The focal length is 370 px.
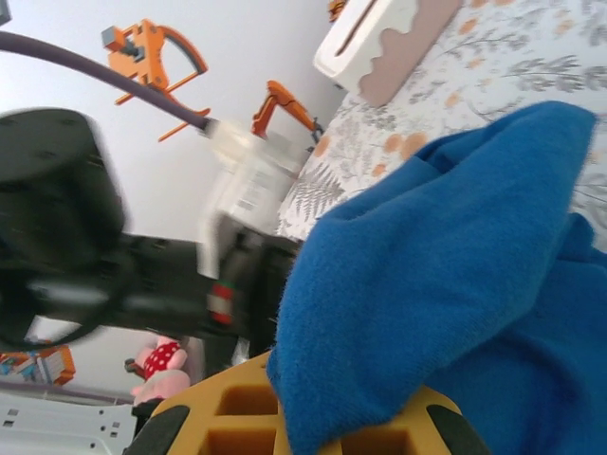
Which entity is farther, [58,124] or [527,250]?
[58,124]

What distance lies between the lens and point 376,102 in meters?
0.53

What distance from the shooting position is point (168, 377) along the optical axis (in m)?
0.68

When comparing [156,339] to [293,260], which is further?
[156,339]

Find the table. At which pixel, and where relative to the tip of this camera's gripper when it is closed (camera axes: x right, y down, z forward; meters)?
(503,66), offset (0.208, -0.202, 0.295)

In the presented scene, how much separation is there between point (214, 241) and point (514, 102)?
0.33 m

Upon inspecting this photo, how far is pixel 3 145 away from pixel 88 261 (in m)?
0.06

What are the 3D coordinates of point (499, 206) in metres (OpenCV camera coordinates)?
(0.045, -0.005, 0.086)

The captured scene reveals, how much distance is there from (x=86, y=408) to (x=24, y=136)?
39.6cm

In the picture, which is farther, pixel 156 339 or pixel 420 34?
pixel 156 339

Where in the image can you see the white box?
(379, 43)

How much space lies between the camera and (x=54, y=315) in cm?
20.6

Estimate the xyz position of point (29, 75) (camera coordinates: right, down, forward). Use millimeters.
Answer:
(-398, -219, 536)

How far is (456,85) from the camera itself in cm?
43.4

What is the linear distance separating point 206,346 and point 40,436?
0.36m

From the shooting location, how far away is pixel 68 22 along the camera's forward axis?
52.7cm

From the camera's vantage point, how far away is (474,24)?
44.7cm

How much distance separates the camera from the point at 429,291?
0.245 feet

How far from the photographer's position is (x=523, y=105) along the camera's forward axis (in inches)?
13.85
